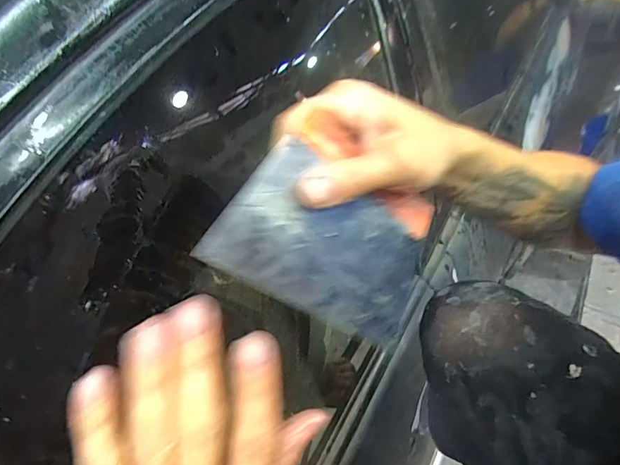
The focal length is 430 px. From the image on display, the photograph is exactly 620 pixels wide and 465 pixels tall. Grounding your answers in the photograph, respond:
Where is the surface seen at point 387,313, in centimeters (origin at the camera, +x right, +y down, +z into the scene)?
(5.0, 5.2, 27.6)

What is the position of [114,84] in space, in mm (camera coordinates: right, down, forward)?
(-130, -99, 288)

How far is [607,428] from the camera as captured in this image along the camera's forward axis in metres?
0.357

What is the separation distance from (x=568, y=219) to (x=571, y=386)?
0.144 metres

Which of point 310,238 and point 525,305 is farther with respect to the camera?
point 525,305

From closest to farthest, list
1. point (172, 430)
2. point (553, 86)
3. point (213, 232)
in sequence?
point (172, 430) < point (213, 232) < point (553, 86)

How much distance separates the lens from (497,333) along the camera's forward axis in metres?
0.367

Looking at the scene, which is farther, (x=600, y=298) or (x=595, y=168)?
(x=600, y=298)

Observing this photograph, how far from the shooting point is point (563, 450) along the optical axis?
14.09 inches

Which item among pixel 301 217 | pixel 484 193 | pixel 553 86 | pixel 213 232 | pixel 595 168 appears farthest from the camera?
pixel 553 86

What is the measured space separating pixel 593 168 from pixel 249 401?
37.4 centimetres

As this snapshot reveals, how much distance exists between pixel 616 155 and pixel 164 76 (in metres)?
0.969

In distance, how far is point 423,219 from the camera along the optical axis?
29.0 cm

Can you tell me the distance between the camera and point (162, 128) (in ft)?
1.037

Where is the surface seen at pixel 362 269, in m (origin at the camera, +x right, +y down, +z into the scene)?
(0.032, 0.023, 0.265)

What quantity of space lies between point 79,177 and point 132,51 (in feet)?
0.313

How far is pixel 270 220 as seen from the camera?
0.227m

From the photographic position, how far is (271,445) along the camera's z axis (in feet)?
0.585

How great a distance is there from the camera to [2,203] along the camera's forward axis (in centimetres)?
24.3

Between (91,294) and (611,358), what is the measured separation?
437 millimetres

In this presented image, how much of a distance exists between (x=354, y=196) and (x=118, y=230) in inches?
6.49

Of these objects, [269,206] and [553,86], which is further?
[553,86]

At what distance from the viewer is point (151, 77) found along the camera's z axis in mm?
309
